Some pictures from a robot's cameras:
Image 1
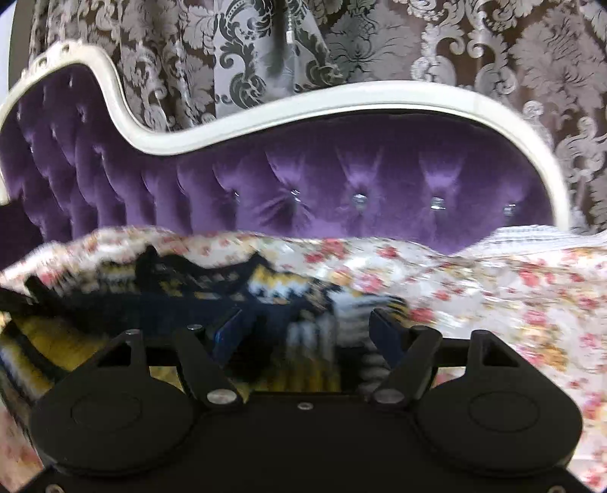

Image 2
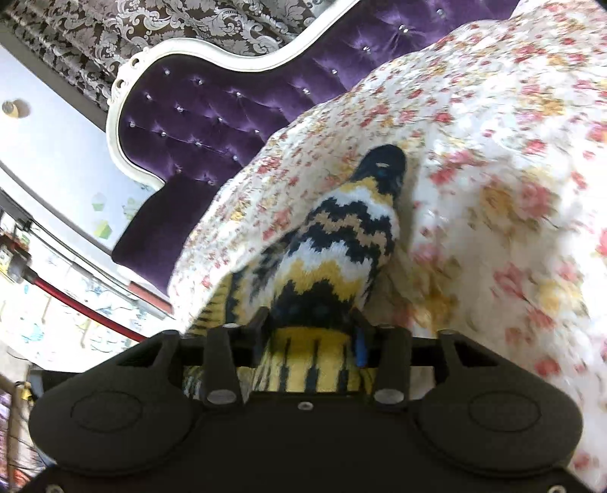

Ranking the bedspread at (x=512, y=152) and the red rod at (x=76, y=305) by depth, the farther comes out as the red rod.
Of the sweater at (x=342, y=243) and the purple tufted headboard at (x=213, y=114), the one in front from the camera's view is the sweater.
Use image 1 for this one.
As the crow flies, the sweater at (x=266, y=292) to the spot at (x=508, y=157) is 31.4 cm.
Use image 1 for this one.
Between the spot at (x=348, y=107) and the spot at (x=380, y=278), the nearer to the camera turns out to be the spot at (x=380, y=278).
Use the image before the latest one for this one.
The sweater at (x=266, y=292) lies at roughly 24.6 cm from the camera.
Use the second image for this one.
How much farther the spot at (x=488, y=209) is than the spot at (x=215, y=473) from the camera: 12.8 cm.
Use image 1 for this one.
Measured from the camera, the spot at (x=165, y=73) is 41.3 cm away.
